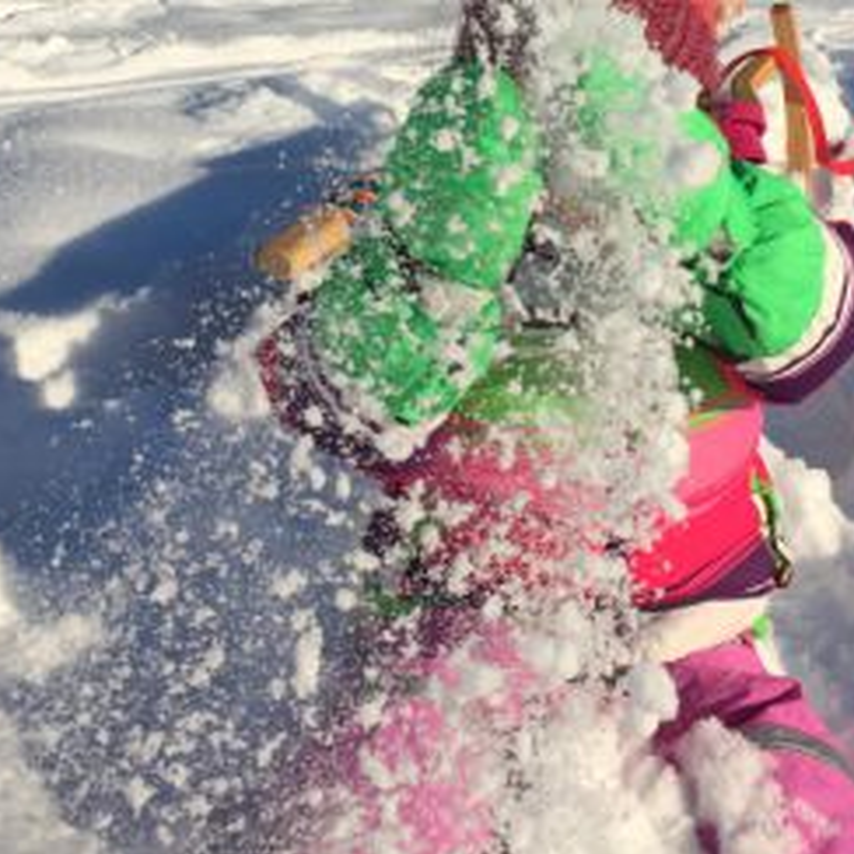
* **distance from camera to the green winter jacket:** 1.31 meters.
